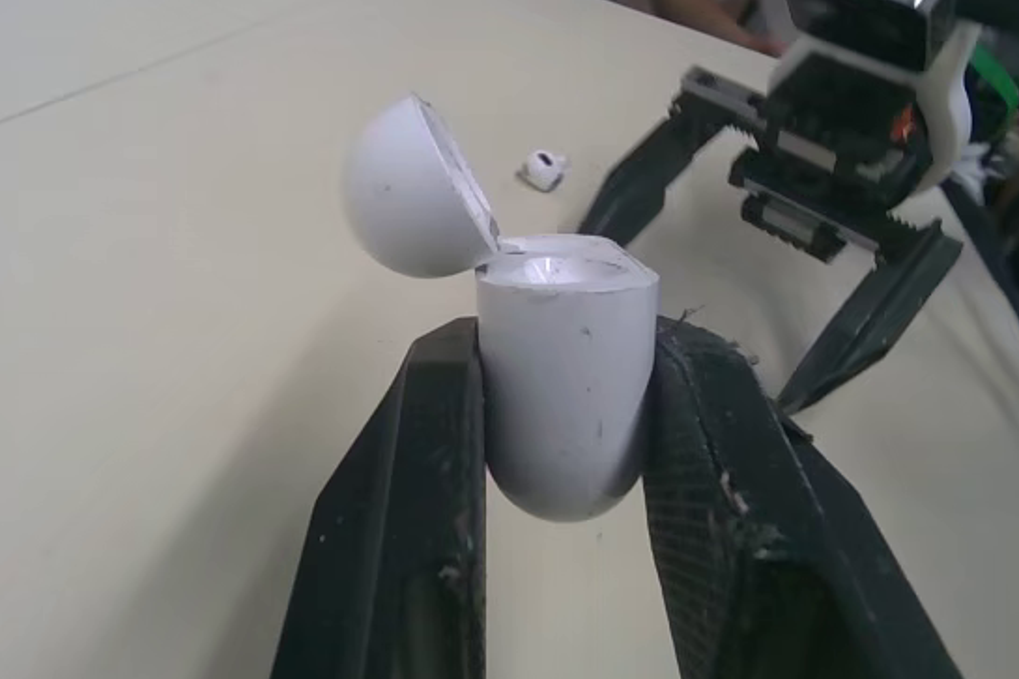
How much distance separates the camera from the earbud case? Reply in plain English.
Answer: The range from the camera to the earbud case is 7.5 cm.
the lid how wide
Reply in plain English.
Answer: The real-world width of the lid is close to 1.5 cm.
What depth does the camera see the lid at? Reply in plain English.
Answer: Along the camera's viewing axis, the lid is 8.1 cm out.
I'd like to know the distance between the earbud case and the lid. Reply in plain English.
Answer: The segment joining the earbud case and the lid has a length of 2.7 cm.
